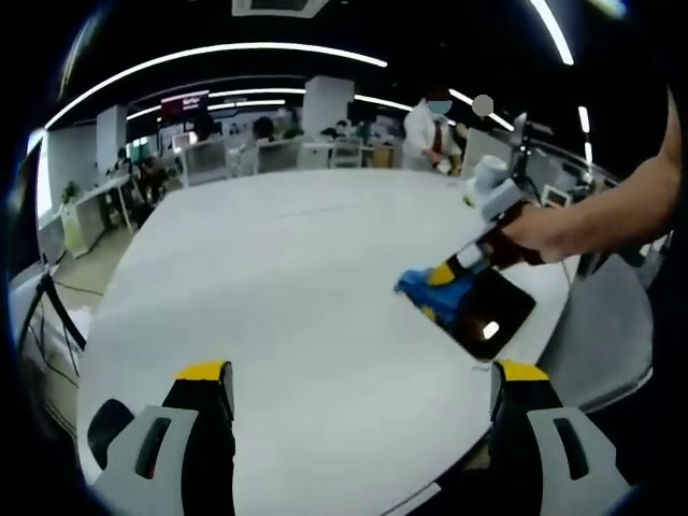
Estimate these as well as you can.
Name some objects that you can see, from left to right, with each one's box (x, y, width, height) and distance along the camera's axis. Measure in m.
1. gray chair: [182, 139, 47, 48]; 1.583 m
2. gray chair: [256, 140, 45, 34]; 1.837 m
3. white cabinet: [298, 143, 34, 27]; 2.922 m
4. gray chair: [330, 138, 32, 30]; 3.221 m
5. blue cloth: [395, 268, 80, 58]; 0.288 m

